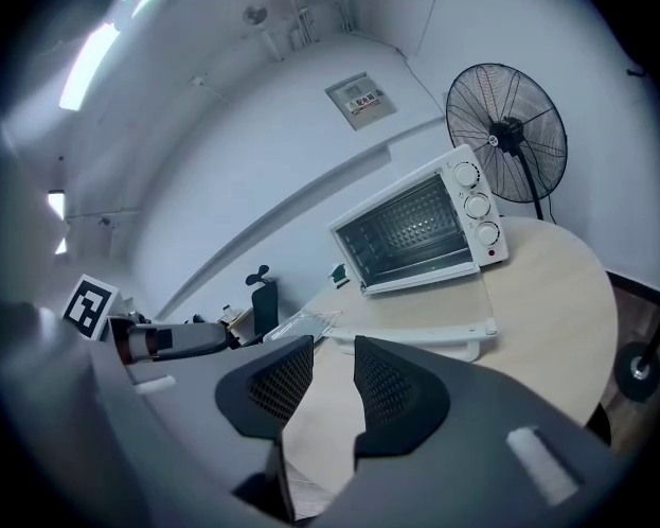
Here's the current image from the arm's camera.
- What's the depth of the oven at (416, 232) in this frame? Round it.
- Roughly 0.56 metres.
- Can you measure the spot at pixel (192, 285) to the spot at pixel (381, 228)? Round it.
- Roughly 2.59 metres.
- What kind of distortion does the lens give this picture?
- Fisheye, with curved lines
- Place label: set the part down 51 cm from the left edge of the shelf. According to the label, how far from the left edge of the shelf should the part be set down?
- The part should be set down 51 cm from the left edge of the shelf.
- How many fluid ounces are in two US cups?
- 16 fluid ounces
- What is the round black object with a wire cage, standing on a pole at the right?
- A pedestal fan
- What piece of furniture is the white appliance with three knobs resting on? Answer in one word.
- Table
- Estimate the true distance between the spot at pixel (315, 328) and the spot at pixel (349, 186). Round it.
- Roughly 1.24 metres.
- How far is the spot at pixel (279, 243) from the oven at (416, 232)? Round it.
- Roughly 1.31 metres.
